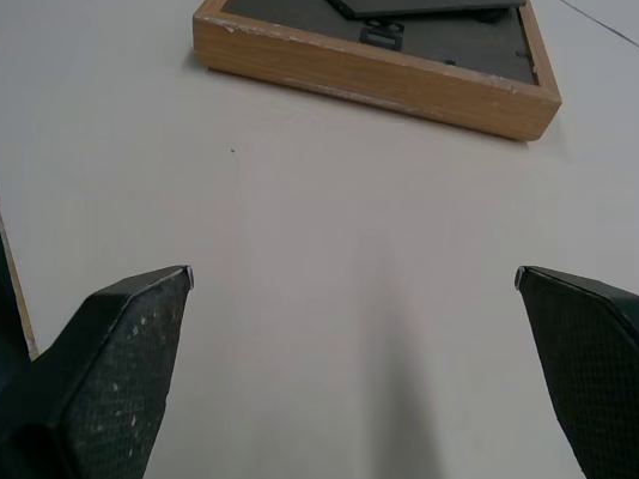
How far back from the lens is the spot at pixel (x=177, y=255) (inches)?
Looks like 5.9 in.
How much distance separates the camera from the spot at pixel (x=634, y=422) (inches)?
2.5 in from the camera.
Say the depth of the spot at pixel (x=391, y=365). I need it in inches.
5.4 in or so.
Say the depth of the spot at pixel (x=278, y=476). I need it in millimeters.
It's 114 mm away.
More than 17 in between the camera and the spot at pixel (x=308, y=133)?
No
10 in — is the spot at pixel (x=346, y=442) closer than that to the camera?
Yes
